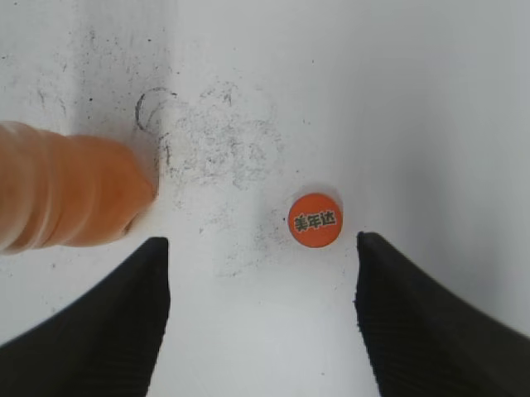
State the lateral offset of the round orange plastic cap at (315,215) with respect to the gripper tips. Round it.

0.03 metres to the right.

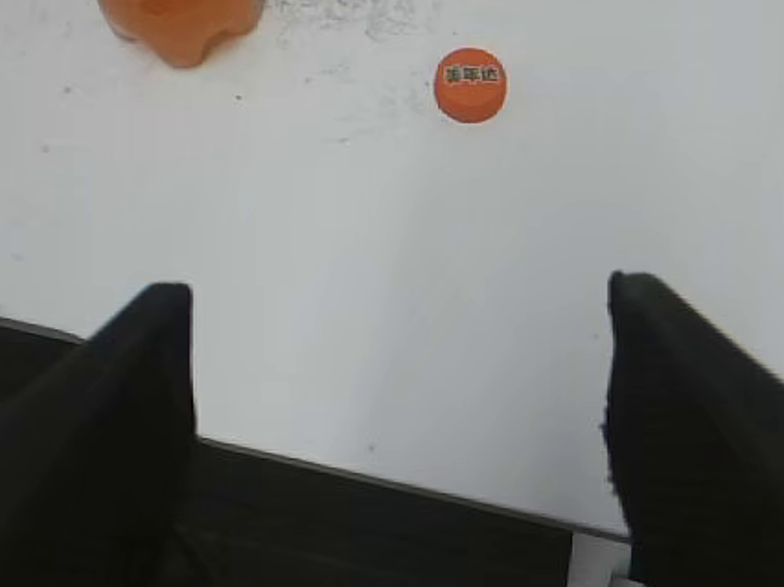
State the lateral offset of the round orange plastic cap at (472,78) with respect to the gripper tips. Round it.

0.03 metres to the right.

